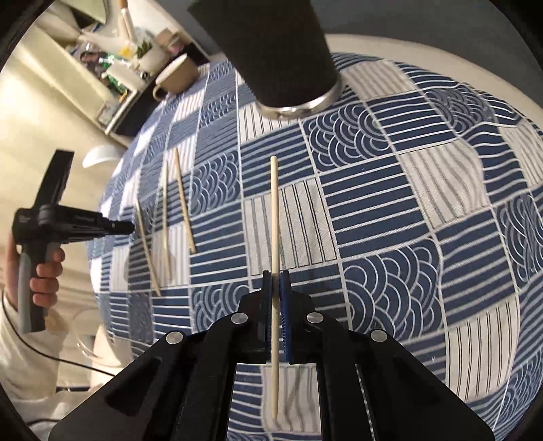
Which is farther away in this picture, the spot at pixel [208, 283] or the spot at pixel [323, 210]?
The spot at pixel [208, 283].

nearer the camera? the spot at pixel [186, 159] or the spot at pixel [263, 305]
The spot at pixel [263, 305].

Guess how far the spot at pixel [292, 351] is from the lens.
~0.063 m.

